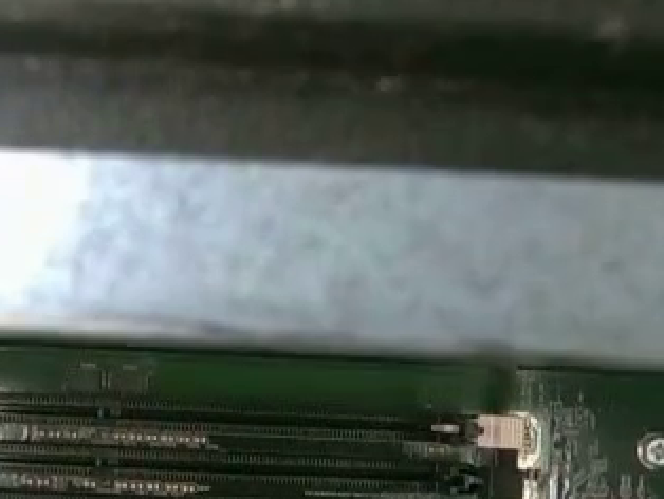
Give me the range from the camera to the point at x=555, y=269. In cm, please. The camera is 3.2 cm from the point at x=555, y=269.
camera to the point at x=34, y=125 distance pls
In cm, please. I'd estimate 3.0 cm.
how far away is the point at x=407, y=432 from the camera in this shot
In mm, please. Estimated at 177 mm.
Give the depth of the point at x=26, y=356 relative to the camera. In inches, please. 6.6 in from the camera.
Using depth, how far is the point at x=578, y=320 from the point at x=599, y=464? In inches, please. I'd say 6.5 in.
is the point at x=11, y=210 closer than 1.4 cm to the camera No.
